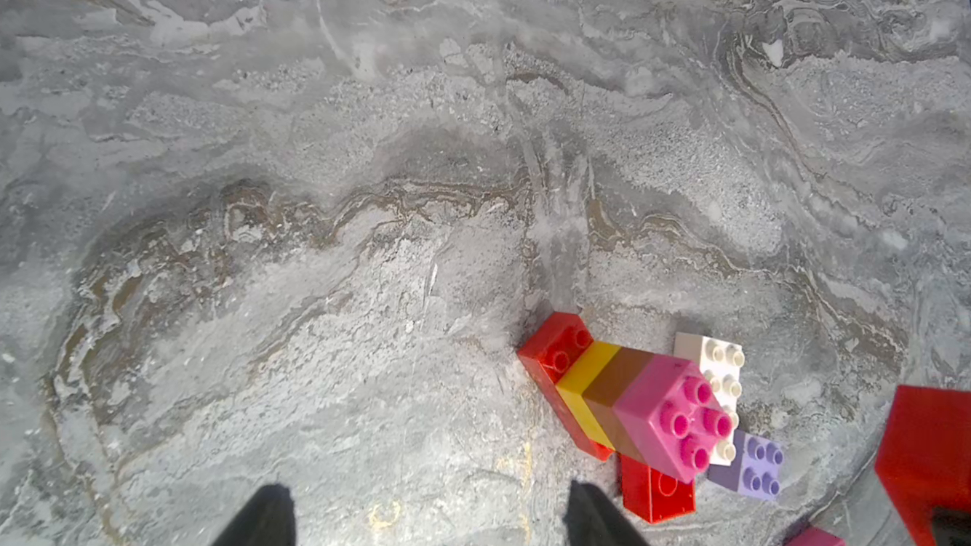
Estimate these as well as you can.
**On which side of the red lego brick at [658, 499], left or right as the camera sees it, should a brace go so it doesn't tip when the gripper pushes it sideways?**
right

**After flipping this image so top swaps with bottom, is the pink brick at [668, 411] on the left or right?**
right

